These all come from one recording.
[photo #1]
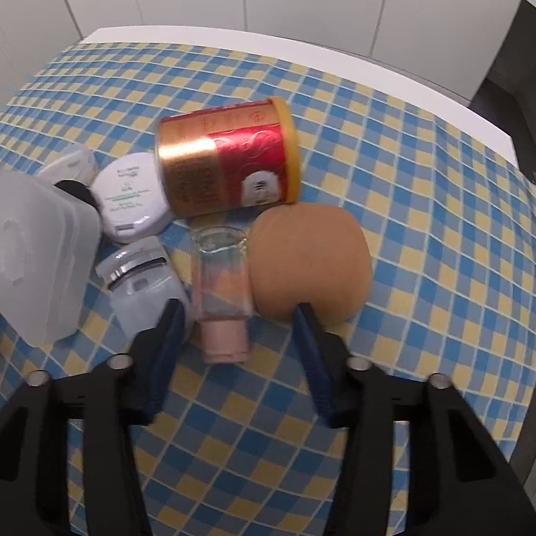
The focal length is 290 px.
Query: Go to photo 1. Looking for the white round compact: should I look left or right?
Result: left
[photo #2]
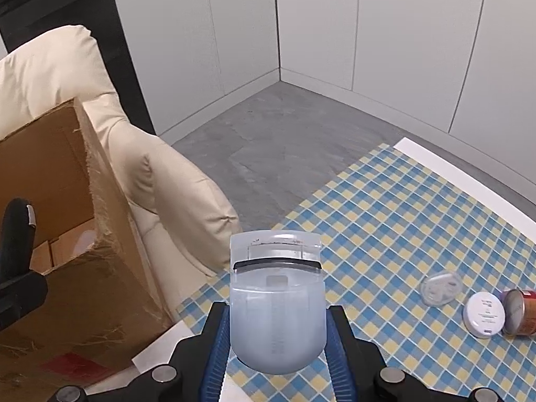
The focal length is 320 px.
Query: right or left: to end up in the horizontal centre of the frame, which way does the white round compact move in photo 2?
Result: left
